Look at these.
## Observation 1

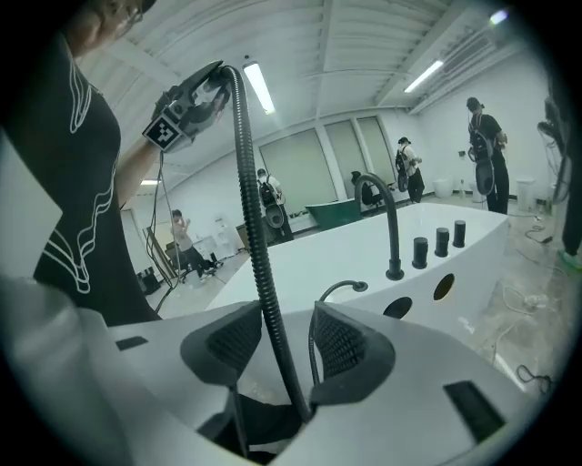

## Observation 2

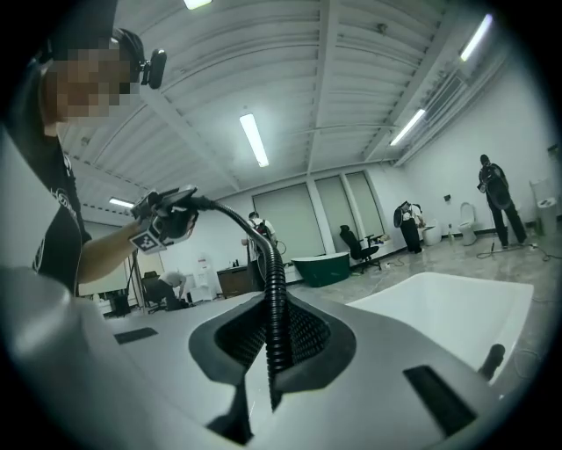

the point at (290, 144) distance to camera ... 235 cm
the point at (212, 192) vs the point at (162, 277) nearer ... the point at (162, 277)
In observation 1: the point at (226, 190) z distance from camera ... 346 cm
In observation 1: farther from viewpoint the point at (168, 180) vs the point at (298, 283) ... the point at (168, 180)
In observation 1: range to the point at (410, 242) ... 46 cm
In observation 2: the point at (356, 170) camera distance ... 332 cm
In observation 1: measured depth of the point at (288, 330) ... 36 cm
